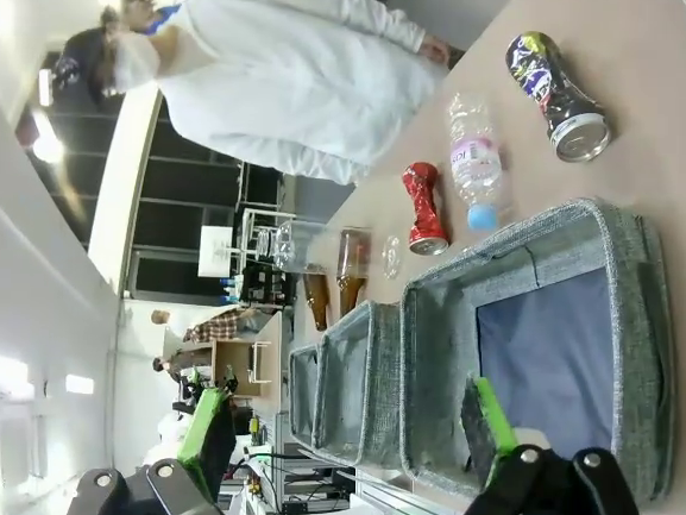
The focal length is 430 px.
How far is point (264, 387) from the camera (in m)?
2.795
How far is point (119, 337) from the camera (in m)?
4.595
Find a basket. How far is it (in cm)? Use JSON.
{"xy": [636, 340], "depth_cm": 22.1}
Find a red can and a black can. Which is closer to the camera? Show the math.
Red can: at (425, 206), depth ≈ 55.5 cm
Black can: at (555, 82), depth ≈ 31.2 cm
Compare the depths: 31.2 < 55.5
Closer: black can
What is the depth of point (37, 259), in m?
2.884
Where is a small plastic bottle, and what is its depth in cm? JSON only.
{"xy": [472, 161], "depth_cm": 43.6}
